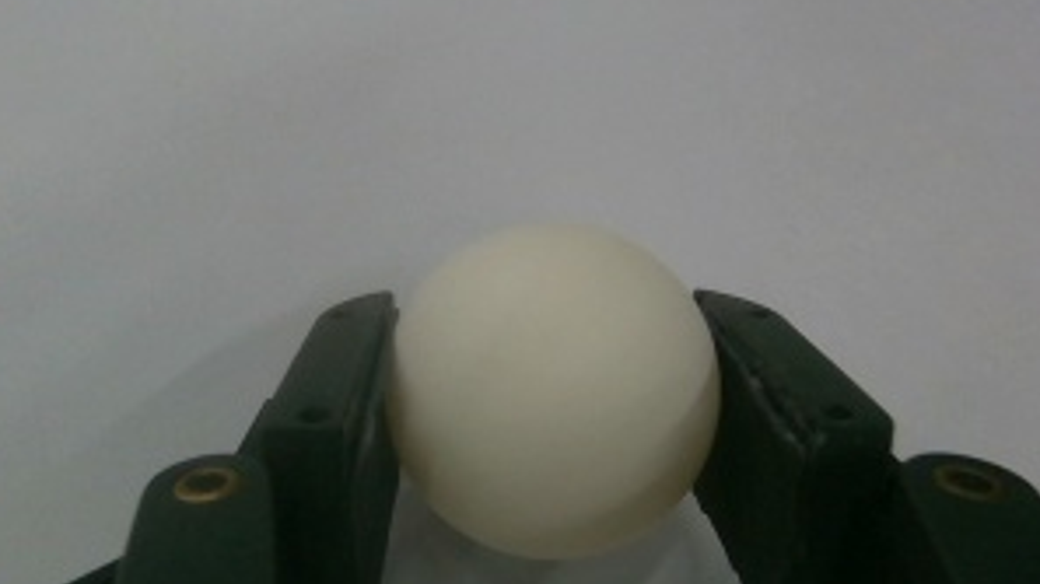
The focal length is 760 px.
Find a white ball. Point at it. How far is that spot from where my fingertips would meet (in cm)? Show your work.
Where the fingertips would meet: at (534, 358), depth ≈ 11.4 cm
White ball: at (555, 396), depth ≈ 7.0 cm
Forward = object depth - fingertip depth = 7.0 - 11.4 = -4.4 cm
Right of the fingertips ≈ -0.2 cm
Down from the fingertips ≈ 0.1 cm
Straight-line distance = √(forward² + right² + down²) = √((-4.4)² + (-0.2)² + 0.1²) = 4.4 cm
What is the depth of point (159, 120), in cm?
14.0
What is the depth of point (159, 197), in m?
0.132
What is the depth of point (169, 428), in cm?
11.1
